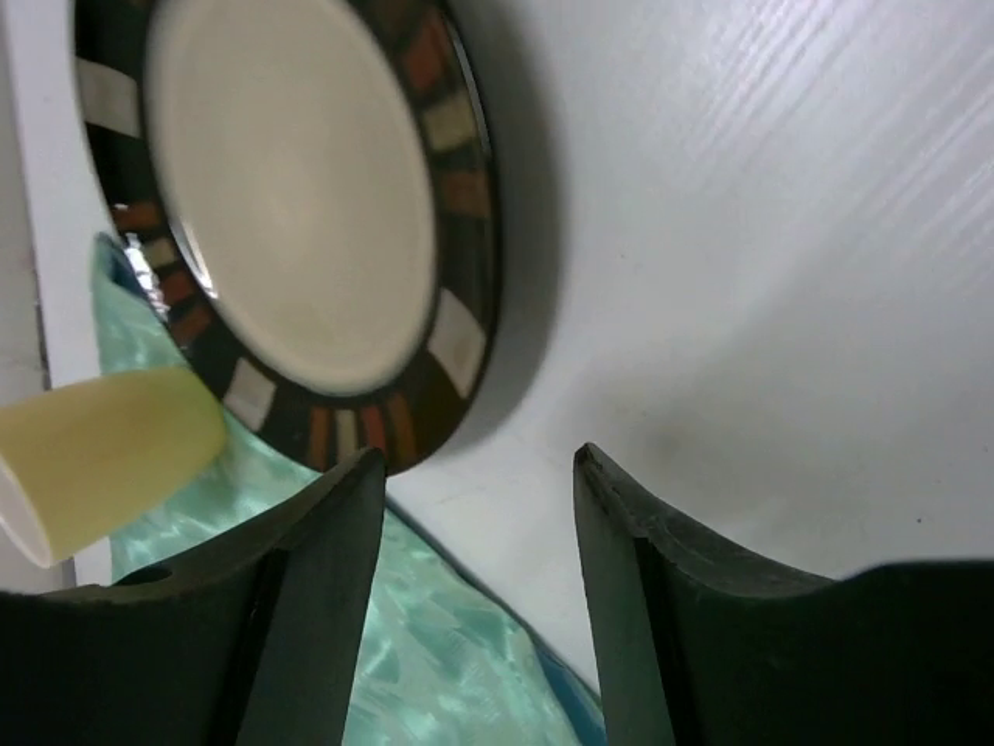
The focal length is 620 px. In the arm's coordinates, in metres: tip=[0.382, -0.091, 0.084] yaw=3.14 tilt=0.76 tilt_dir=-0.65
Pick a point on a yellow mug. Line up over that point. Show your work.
Yellow mug: at (95, 451)
Spot straight below the gripper: (599, 372)
Error right in the picture ≈ -0.217 m
Error up in the picture ≈ -0.069 m
Picture right, in the arm's axes = (cos(yaw), sin(yaw)) = (cos(3.14), sin(3.14)) = (-1.000, 0.002)
Picture up, in the arm's axes = (-sin(yaw), cos(yaw)) = (-0.002, -1.000)
Move = error right · picture right + error up · picture up = -0.217 · (-1.000, 0.002) + (-0.069) · (-0.002, -1.000) = (0.217, 0.069) m
Target = tip + move = (0.382, -0.091) + (0.217, 0.069) = (0.599, -0.022) m
Length of the move = √(0.217² + 0.069²) = 0.228 m
Lined up already (within 0.02 m)? 0.228 ≥ 0.02, so no
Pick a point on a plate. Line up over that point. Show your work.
Plate: at (291, 154)
Spot straight below the gripper: (599, 372)
Error right in the picture ≈ -0.122 m
Error up in the picture ≈ 0.060 m
Picture right, in the arm's axes = (cos(yaw), sin(yaw)) = (cos(3.14), sin(3.14)) = (-1.000, 0.002)
Picture up, in the arm's axes = (-sin(yaw), cos(yaw)) = (-0.002, -1.000)
Move = error right · picture right + error up · picture up = -0.122 · (-1.000, 0.002) + 0.060 · (-0.002, -1.000) = (0.122, -0.060) m
Target = tip + move = (0.382, -0.091) + (0.122, -0.060) = (0.504, -0.151) m
Length of the move = √(0.122² + (-0.060)²) = 0.136 m
Lined up already (within 0.02 m)? 0.136 ≥ 0.02, so no
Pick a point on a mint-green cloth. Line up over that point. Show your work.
Mint-green cloth: at (451, 669)
Spot straight below the gripper: (599, 372)
Error right in the picture ≈ -0.070 m
Error up in the picture ≈ -0.181 m
Picture right, in the arm's axes = (cos(yaw), sin(yaw)) = (cos(3.14), sin(3.14)) = (-1.000, 0.002)
Picture up, in the arm's axes = (-sin(yaw), cos(yaw)) = (-0.002, -1.000)
Move = error right · picture right + error up · picture up = -0.070 · (-1.000, 0.002) + (-0.181) · (-0.002, -1.000) = (0.070, 0.181) m
Target = tip + move = (0.382, -0.091) + (0.070, 0.181) = (0.452, 0.090) m
Length of the move = √(0.070² + 0.181²) = 0.194 m
Lined up already (within 0.02 m)? 0.194 ≥ 0.02, so no
